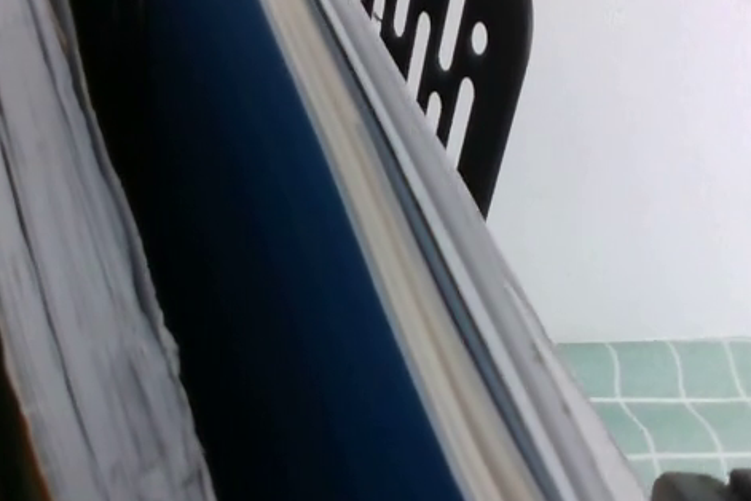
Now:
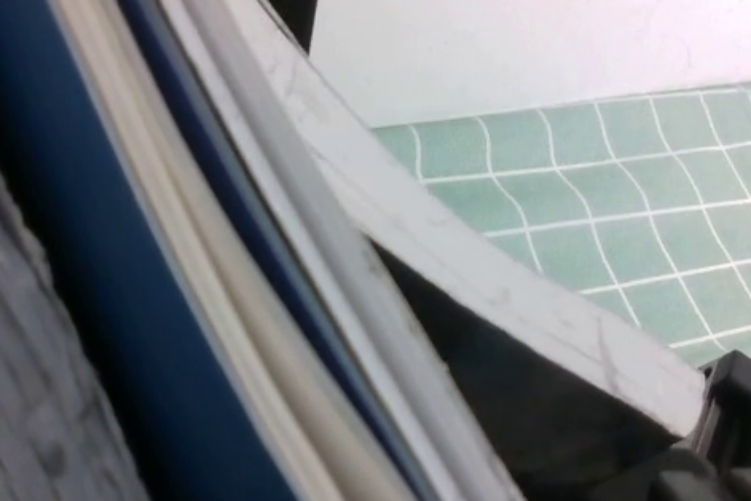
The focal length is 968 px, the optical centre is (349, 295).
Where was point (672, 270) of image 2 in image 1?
out of view
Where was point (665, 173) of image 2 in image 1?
out of view
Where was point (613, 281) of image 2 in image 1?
out of view
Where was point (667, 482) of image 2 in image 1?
on the gripper
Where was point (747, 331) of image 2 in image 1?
out of view
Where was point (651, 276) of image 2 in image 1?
out of view
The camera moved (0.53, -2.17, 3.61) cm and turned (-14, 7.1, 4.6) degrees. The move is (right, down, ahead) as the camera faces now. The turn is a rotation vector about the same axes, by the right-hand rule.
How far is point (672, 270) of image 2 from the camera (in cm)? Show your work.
In image 1: out of view, so can't triangulate
Depth by eye ≈ 53.1 cm
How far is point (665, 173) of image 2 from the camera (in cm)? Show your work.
In image 1: out of view, so can't triangulate
Depth by eye ≈ 56.4 cm
